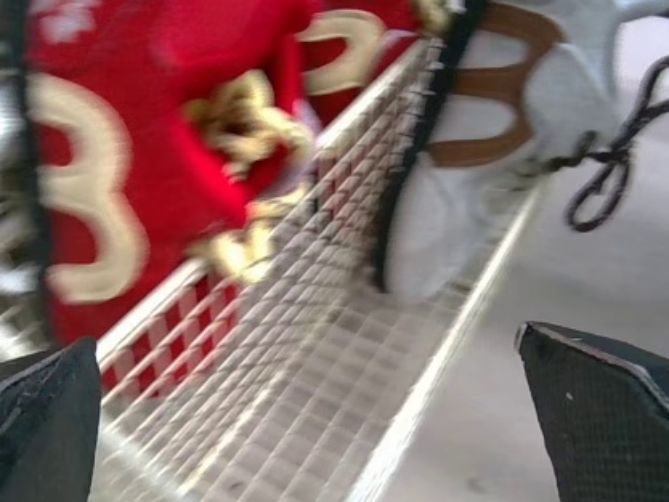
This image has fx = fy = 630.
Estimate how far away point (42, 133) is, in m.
0.152
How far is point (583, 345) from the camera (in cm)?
8.5
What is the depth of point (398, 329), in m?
0.328
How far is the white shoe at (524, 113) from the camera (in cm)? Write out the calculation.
True size ≈ 5.3 cm
Opposite edges: (457, 80), (581, 141)
Apparent size = √((581 - 457)² + (141 - 80)²) = 138 px
Distance from the camera = focal length · true size / apparent size = 630 · 5.3 / 138 = 24.2 cm
